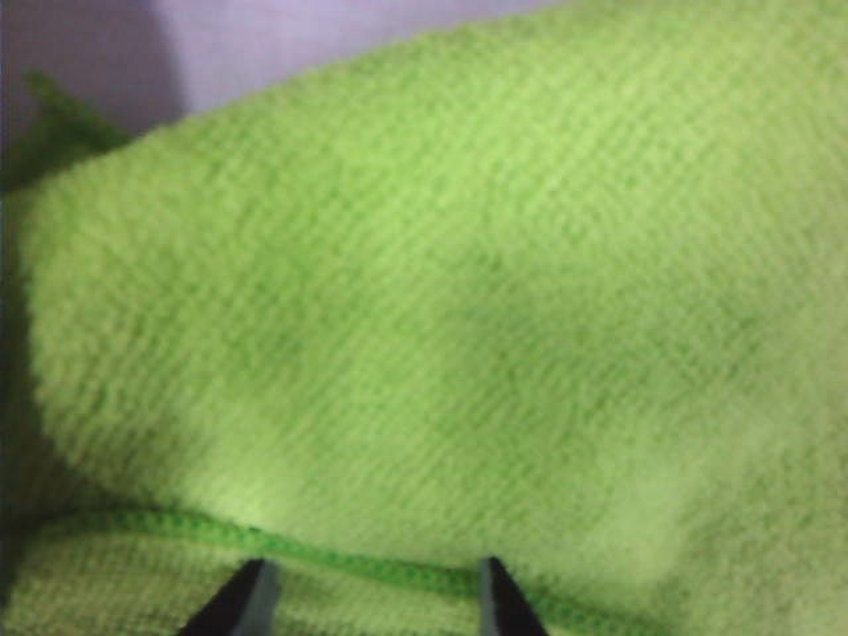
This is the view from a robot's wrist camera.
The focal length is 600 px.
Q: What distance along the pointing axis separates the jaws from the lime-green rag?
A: 1.4 centimeters
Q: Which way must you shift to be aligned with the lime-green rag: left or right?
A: Right
